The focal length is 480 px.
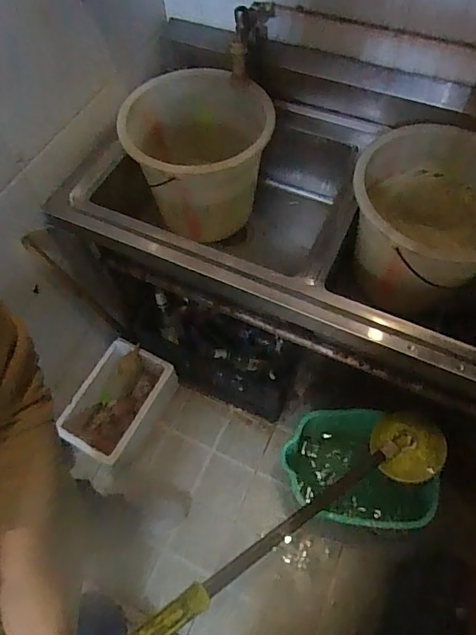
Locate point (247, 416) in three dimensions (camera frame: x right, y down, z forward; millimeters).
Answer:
(32, 319, 1598)

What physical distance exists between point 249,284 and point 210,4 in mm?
715

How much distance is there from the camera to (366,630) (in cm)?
135.6

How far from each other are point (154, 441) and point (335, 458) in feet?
1.911

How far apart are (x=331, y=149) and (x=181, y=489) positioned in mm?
1090

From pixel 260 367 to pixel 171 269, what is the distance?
1.506 ft

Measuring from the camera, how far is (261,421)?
1577 mm

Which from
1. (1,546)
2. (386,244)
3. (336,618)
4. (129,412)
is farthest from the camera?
(129,412)

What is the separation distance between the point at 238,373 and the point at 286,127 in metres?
0.732

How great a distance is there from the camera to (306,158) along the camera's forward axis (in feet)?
3.879

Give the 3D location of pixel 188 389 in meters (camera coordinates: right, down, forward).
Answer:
(-0.163, 0.233, 1.607)

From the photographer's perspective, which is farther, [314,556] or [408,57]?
[314,556]

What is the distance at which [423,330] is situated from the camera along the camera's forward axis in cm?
86.7

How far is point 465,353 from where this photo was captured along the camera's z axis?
2.737 ft

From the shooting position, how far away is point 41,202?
3.278 feet

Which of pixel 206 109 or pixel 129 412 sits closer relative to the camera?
pixel 206 109

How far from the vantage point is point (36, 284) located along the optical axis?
1.126m

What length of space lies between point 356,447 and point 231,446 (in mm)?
426

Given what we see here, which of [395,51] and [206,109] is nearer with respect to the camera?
[395,51]

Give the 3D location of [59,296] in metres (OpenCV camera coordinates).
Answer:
(-0.455, -0.056, 1.214)

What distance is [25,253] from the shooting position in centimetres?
101.9

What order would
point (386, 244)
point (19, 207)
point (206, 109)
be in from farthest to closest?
point (206, 109) > point (19, 207) > point (386, 244)

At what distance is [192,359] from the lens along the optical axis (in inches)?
58.14
